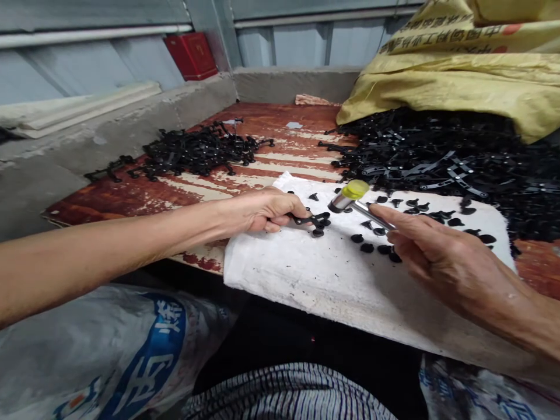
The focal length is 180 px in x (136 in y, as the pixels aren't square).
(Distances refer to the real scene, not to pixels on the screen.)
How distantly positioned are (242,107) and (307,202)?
0.696m

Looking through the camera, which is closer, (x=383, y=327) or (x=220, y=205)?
(x=220, y=205)

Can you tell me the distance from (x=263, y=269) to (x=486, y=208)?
346mm

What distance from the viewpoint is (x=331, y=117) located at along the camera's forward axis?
601 mm

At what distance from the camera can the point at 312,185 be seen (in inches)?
12.99

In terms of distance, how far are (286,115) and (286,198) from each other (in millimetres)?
602

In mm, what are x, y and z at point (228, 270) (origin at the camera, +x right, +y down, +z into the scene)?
(-68, 106, 241)

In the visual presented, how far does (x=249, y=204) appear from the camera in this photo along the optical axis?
0.177 meters

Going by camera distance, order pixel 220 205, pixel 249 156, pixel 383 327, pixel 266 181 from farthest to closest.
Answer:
pixel 249 156, pixel 266 181, pixel 383 327, pixel 220 205

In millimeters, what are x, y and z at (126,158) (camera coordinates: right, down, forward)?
(-402, -177, 487)

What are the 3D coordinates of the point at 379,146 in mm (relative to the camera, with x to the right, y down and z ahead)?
(209, -176, 376)

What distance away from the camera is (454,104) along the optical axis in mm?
323

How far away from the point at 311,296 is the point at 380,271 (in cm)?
9.2

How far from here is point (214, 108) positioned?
690mm

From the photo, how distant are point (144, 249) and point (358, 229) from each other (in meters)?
0.246

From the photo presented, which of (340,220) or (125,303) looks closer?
(340,220)

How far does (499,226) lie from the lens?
0.793 feet

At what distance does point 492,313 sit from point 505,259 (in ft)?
0.583

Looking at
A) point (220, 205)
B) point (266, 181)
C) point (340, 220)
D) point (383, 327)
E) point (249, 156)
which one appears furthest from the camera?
point (249, 156)

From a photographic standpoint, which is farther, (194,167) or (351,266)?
(194,167)

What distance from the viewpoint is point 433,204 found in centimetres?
27.9

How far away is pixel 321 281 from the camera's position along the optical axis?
0.213 metres

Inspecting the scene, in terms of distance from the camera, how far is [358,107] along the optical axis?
1.540 ft
